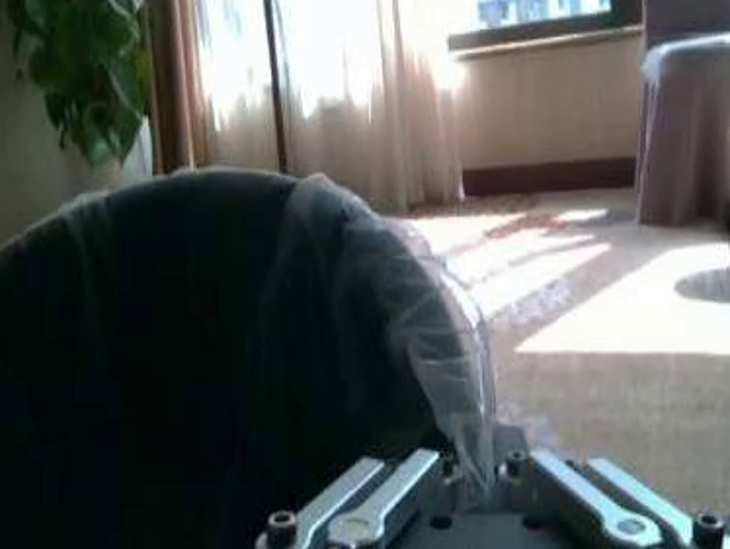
Query: what is distance of point (686, 495) to the camera
[millimeters]
Result: 822mm
Query: Need depth of point (364, 317) from the camera. [millimeters]
Result: 224mm
Query: Please determine whether point (77, 340) is closer to the camera than point (260, 63).
Result: yes
Query: Checking: how far is the bin at (102, 380) from my camera right now (millimeters)?
Result: 236mm
Query: Say the depth of point (629, 231). [millimeters]
Result: 1927mm
